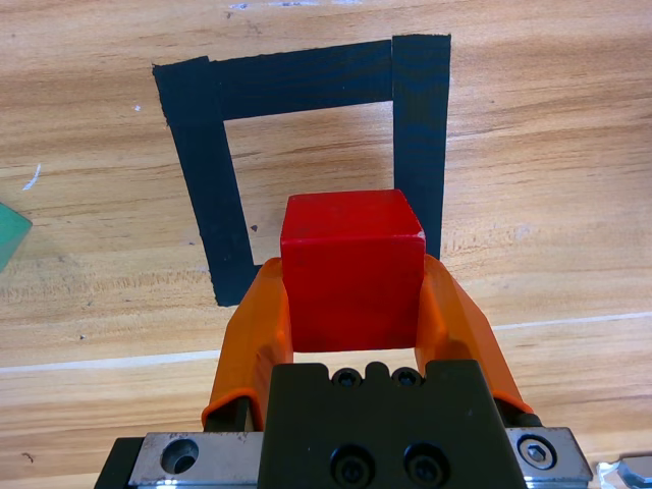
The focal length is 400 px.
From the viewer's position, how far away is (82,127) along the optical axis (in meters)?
0.147

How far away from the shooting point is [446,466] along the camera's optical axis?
0.202ft

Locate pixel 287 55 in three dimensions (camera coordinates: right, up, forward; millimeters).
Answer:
(-13, 66, 136)

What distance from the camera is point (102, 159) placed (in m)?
0.152

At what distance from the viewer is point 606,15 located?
0.434 feet

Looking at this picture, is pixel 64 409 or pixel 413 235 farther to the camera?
pixel 64 409

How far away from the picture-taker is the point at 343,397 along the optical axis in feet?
0.240

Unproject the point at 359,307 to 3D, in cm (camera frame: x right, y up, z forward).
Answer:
(1.0, -1.7, 11.7)

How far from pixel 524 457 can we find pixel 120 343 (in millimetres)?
186

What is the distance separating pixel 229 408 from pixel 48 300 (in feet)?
0.480

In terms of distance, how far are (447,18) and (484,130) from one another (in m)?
0.042

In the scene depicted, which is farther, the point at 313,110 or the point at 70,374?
the point at 70,374

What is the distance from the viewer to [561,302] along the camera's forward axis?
0.622 ft

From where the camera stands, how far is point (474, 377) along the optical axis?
0.251 ft

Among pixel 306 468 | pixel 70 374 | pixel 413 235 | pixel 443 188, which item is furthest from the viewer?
pixel 70 374

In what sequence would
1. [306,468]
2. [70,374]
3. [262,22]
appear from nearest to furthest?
[306,468] → [262,22] → [70,374]

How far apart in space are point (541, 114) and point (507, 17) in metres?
0.037

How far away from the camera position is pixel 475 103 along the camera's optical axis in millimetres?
145

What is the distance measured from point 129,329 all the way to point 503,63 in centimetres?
19.6

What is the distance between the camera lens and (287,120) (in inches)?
5.79

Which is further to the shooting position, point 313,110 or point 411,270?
point 313,110

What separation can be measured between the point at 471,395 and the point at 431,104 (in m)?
0.108

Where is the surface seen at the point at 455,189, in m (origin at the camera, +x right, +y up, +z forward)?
(0.053, 0.023, 0.161)
